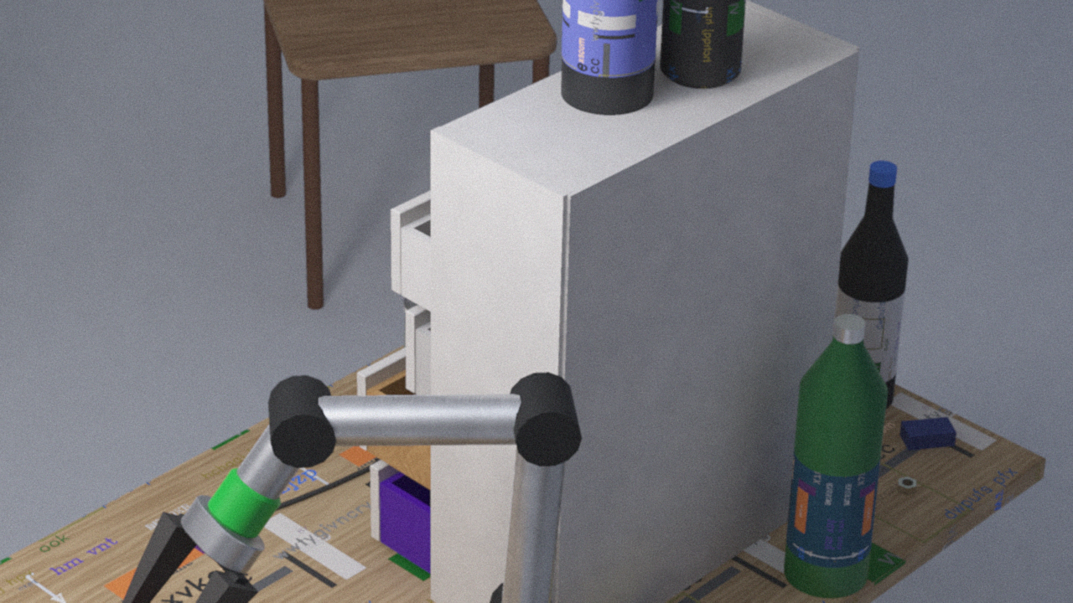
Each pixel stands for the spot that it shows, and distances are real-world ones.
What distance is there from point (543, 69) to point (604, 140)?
1937mm

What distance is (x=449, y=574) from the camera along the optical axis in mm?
2768

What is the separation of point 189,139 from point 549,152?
8.713ft

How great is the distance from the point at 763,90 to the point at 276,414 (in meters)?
0.575

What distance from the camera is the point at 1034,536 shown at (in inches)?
160.58

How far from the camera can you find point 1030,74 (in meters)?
5.348

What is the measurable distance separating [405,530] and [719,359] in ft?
1.260

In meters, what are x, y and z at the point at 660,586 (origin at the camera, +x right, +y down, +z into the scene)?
(0.126, 0.291, 2.794)

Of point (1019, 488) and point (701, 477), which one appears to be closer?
point (701, 477)

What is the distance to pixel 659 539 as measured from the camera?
108.55 inches

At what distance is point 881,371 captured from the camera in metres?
3.081

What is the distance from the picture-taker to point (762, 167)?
2628mm

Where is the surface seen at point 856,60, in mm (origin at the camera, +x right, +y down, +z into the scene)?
(313, -236, 2676)

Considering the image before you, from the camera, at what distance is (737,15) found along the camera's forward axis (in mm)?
2565

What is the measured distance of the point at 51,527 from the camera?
4048 mm

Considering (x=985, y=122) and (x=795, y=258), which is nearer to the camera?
(x=795, y=258)

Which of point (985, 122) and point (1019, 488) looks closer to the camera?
point (1019, 488)
